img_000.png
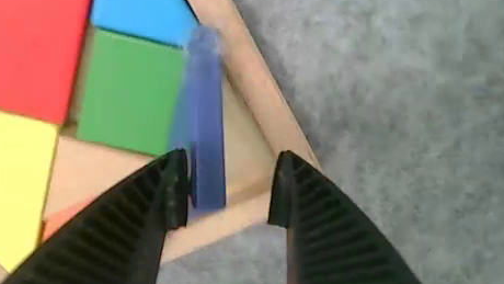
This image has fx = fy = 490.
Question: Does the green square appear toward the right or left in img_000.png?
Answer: Left.

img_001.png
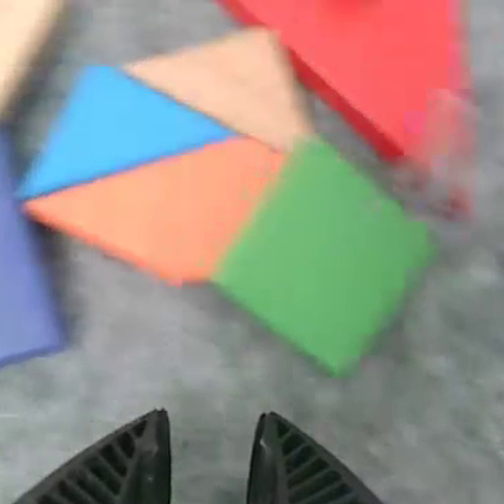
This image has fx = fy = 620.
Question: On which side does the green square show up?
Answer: Right.

